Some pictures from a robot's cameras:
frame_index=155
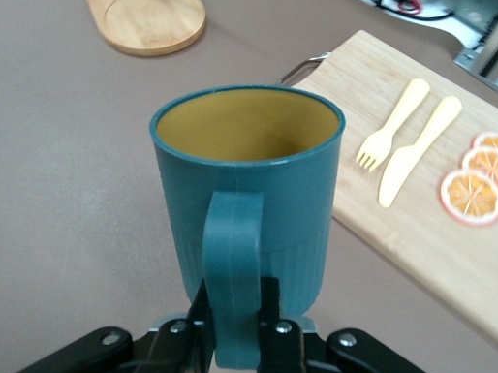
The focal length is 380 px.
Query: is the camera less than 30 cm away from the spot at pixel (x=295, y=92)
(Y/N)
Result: Y.
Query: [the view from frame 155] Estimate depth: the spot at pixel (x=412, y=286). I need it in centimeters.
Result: ~32.5 cm.
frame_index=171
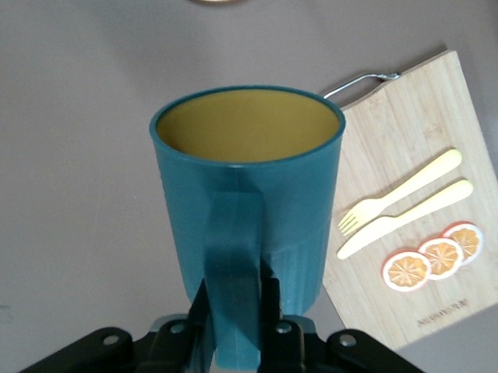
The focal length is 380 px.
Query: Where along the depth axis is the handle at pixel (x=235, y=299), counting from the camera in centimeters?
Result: ~12.6 cm.
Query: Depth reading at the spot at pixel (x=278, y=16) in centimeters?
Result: ~38.0 cm.
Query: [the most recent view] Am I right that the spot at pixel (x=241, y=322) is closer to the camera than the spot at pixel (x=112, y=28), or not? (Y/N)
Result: Y.
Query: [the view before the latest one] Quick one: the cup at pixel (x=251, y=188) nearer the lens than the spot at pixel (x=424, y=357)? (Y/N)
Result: Y.
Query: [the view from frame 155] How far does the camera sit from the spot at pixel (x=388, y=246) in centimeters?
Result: ~32.9 cm.
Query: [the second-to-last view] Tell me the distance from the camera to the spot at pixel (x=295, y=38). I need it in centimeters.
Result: ~48.9 cm.
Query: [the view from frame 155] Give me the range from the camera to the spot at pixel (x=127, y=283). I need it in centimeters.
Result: ~32.0 cm.
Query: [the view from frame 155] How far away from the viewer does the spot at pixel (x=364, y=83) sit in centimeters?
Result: ~42.8 cm.
